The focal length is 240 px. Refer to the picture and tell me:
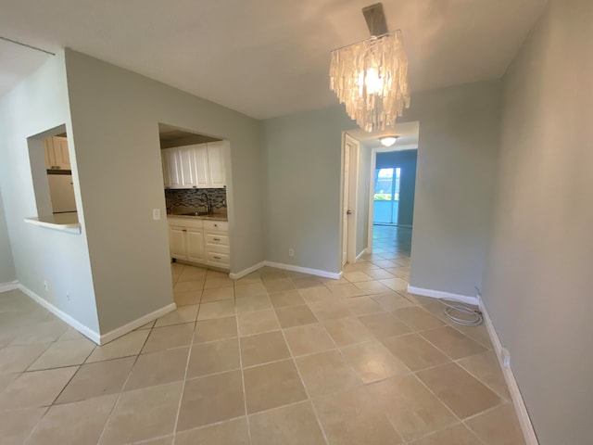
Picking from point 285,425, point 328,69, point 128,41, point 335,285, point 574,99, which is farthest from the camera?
point 335,285

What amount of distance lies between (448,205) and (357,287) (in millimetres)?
1507

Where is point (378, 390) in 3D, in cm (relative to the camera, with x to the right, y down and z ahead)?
(56, 114, 165)

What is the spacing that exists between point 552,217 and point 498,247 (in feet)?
3.31

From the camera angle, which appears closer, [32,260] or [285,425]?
[285,425]

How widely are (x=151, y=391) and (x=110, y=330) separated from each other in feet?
2.86

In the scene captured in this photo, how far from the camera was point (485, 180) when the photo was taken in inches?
99.7

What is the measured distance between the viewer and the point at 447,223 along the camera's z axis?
2.77 meters

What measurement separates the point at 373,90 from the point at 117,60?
2086 mm

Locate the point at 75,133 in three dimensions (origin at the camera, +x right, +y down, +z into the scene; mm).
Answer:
(-1707, -690, 1872)

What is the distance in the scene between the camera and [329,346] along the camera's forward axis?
6.93 feet

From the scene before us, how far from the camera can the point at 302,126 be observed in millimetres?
3496

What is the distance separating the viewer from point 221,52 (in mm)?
1879

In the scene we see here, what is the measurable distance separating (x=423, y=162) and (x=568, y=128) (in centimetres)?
165

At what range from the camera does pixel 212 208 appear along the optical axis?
15.6ft

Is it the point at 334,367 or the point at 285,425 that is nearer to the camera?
the point at 285,425

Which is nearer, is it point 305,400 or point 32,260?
point 305,400

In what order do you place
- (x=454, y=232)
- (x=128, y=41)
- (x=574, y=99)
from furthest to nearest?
(x=454, y=232)
(x=128, y=41)
(x=574, y=99)

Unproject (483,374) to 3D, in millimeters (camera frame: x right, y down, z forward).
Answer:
(1366, 1108, 1773)

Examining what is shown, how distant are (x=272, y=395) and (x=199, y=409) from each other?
1.52 feet

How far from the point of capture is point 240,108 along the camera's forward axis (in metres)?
3.29

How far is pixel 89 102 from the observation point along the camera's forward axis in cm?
194

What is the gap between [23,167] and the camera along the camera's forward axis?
2.60 meters
